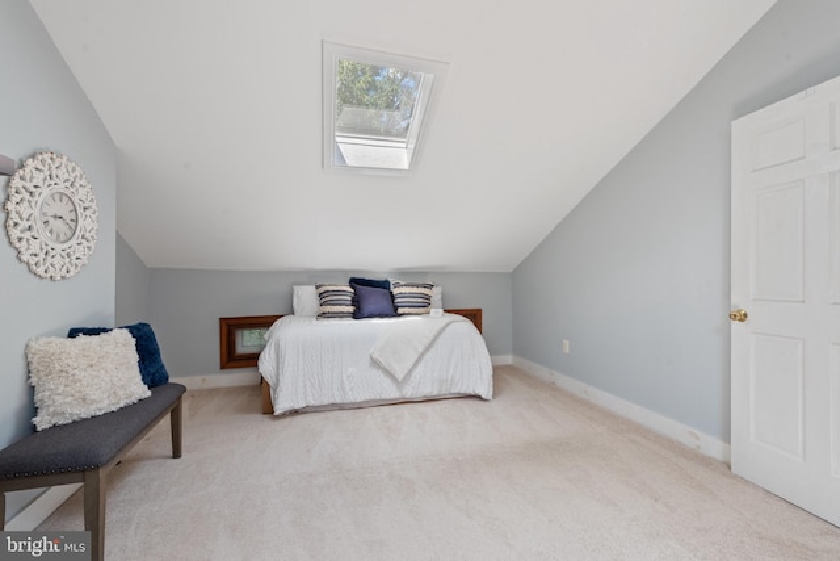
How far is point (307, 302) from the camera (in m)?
3.748
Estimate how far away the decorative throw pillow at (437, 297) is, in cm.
409.0
